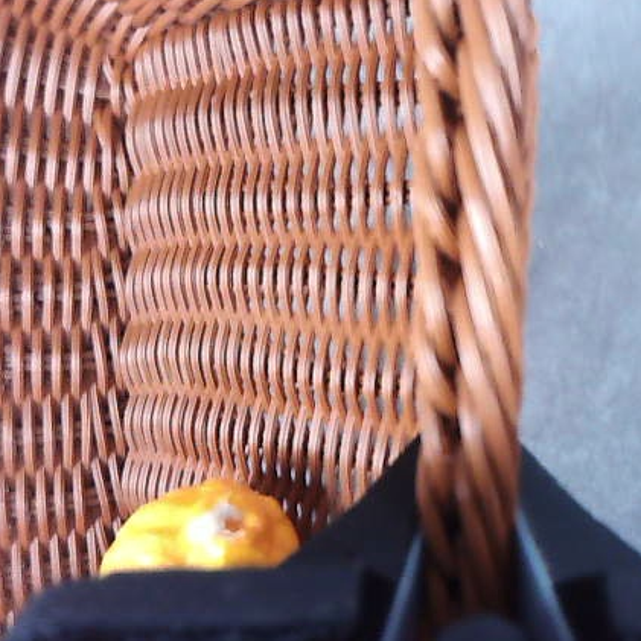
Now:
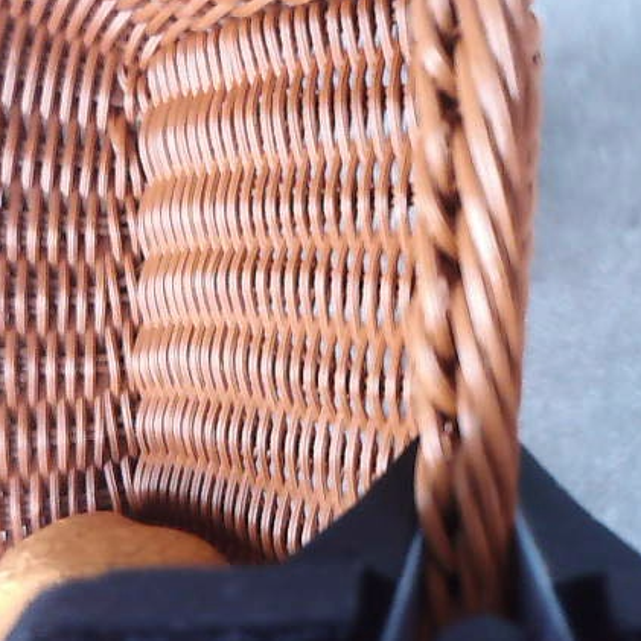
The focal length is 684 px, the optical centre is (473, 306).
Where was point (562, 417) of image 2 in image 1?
hidden
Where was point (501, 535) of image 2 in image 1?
on the gripper
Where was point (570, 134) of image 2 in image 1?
hidden
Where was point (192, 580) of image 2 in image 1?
on the gripper
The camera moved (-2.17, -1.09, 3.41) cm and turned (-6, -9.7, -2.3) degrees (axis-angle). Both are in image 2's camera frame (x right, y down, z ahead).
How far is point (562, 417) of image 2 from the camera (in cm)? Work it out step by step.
Match in image 1: hidden, so can't triangulate
Depth ≈ 29.9 cm
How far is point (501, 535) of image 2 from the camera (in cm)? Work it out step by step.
Match in image 1: it moves with the camera, so can't triangulate
Depth ≈ 9.4 cm
